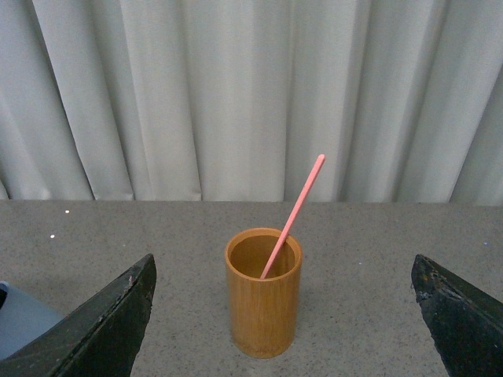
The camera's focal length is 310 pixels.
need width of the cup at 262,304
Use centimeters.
My estimate is 7 cm.

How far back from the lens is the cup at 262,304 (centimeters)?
Around 31 cm.

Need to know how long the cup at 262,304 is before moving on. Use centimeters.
15 cm end to end.

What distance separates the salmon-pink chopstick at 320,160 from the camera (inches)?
Depth: 13 in.

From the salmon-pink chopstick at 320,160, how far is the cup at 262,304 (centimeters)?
It comes to 16 cm.

